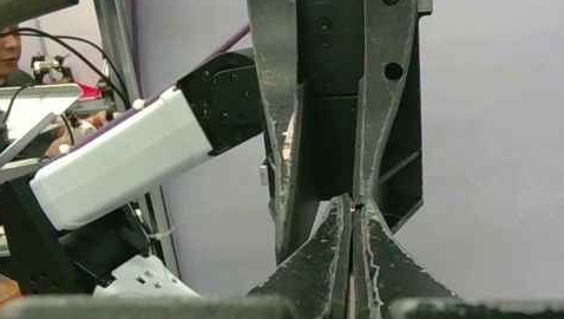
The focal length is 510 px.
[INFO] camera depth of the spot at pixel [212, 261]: 76.4 cm.
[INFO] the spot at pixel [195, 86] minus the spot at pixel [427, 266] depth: -36.2 cm.
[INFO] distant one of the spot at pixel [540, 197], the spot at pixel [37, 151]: The spot at pixel [540, 197].
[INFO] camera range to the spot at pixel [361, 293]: 8.2 cm.
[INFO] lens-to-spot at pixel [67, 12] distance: 73.0 cm.
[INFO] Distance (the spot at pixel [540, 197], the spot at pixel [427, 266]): 18.3 cm.
